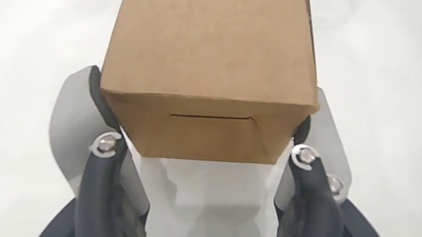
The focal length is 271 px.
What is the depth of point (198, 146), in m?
0.139
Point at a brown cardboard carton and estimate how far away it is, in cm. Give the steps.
Pixel: (209, 35)
Endpoints: (105, 55), (314, 65)
Size in pixels = √((314 - 105)² + (65 - 55)²) = 209 px
True size ≈ 7.9 cm
Depth = focal length · true size / size in pixels = 271 · 7.9 / 209 = 10.2 cm
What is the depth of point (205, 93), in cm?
9.3
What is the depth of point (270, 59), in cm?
10.1
